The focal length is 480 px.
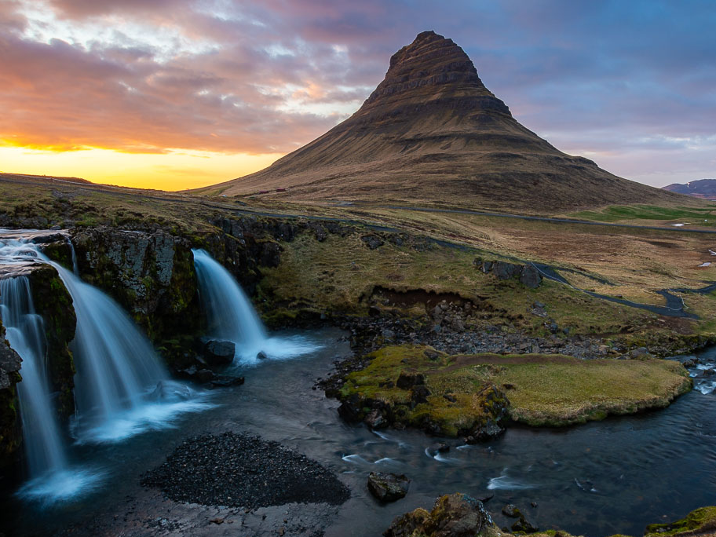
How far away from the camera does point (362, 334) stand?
47671mm

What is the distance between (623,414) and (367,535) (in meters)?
19.5

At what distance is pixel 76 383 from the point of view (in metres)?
32.3

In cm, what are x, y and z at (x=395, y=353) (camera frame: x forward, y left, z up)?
(4015, -334, -719)

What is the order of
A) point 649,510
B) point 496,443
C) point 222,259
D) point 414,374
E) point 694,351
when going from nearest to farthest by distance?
point 649,510
point 496,443
point 414,374
point 694,351
point 222,259

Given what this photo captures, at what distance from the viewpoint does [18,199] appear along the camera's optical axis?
177 feet

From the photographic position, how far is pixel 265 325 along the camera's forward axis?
50562 mm

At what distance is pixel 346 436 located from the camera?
28.8 metres

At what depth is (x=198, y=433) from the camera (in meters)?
29.4

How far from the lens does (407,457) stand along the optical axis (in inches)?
1037

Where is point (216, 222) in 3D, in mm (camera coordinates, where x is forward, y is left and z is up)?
(62703, 17304, 5655)

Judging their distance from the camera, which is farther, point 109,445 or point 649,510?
point 109,445

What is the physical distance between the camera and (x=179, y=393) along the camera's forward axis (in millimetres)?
35464

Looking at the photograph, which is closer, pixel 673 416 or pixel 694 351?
pixel 673 416

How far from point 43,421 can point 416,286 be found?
37001mm

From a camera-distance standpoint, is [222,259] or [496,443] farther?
[222,259]

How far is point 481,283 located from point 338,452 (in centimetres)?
3407

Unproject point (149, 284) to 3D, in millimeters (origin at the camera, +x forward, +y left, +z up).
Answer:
(40396, 16285, -1351)

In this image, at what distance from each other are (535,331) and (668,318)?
50.9ft

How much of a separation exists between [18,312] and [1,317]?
8.62 ft

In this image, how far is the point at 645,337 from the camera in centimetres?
4342

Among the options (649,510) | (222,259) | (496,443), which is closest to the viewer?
(649,510)

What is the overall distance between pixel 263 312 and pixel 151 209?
66.9 ft
